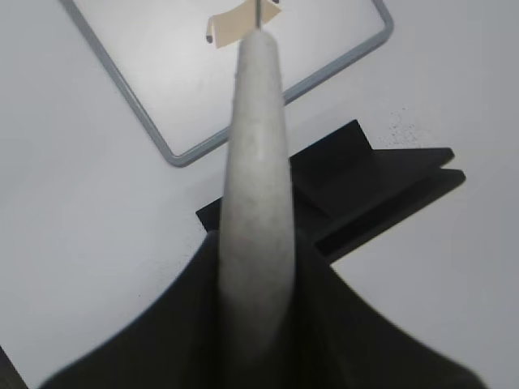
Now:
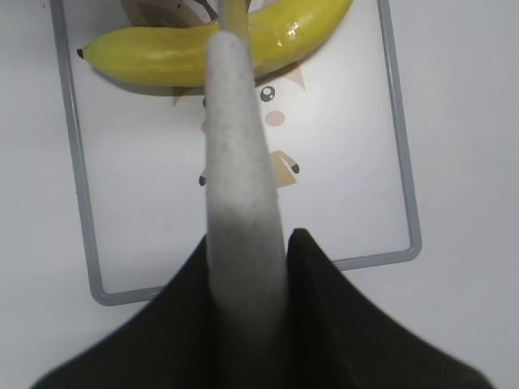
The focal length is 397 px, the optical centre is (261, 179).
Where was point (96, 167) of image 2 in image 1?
[121, 59]
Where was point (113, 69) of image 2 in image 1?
out of view
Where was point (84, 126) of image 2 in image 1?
[97, 29]
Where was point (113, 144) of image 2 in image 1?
[127, 35]
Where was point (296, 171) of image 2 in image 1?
[279, 2]
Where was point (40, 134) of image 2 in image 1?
[64, 50]
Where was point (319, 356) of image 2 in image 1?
on the gripper
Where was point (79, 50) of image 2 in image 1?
out of view
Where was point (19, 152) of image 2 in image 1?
[53, 72]
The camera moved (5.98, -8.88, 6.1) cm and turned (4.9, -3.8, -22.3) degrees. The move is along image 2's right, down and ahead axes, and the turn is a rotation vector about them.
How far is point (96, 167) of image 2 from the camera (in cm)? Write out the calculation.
In image 1: (121, 59)
Lens distortion: small
With the camera's turn undone = (121, 59) rotated by (-4.9, 3.8, 22.3) degrees = (199, 59)
Parallax in y = 59 - 167 = -108 px
Pixels from centre = 59 - 179 = -120 px
Depth = (focal length × move down - pixels from centre × move ahead) / parallax = (397 × (-8.88) - (-120) × 6.1) / (-108) = (-3525.36 - (-732)) / (-108) = -2793.36 / (-108) = 25.9 cm
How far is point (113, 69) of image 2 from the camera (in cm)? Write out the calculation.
In image 1: out of view, so can't triangulate
Depth ≈ 23.7 cm
